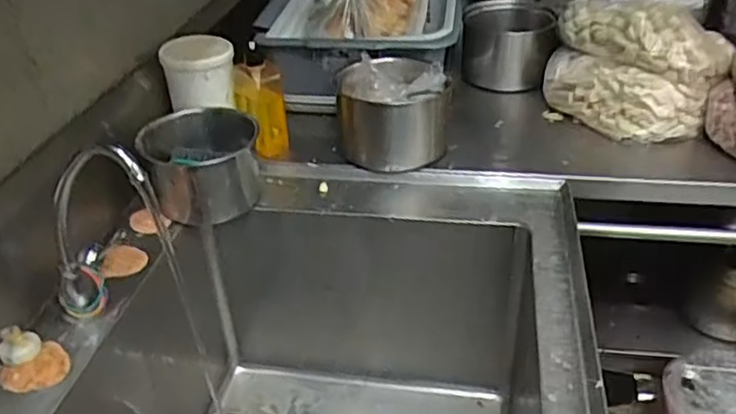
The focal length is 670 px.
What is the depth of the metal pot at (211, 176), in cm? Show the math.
Endpoints: (134, 139), (256, 139)
Physical span ≈ 18.7 cm
Span in the image = 256 - 134 = 122 px
Depth = focal length × physical span / span in the image = 670 × 18.7 / 122 = 102.7 cm
